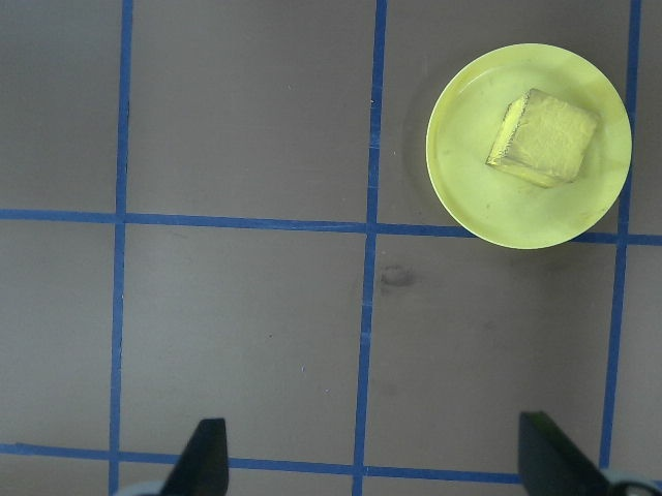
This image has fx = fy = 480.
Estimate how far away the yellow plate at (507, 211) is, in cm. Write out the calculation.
Actual size: about 18.2 cm
Edge pixels: (455, 218), (601, 73)
Apparent size = sqrt((601 - 455)^2 + (218 - 73)^2) = 206 px
Depth = focal length * actual size / apparent size = 480 * 18.2 / 206 = 42.4 cm
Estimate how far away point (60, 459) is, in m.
0.479
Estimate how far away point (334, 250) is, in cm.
46.0
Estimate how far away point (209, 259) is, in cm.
46.4
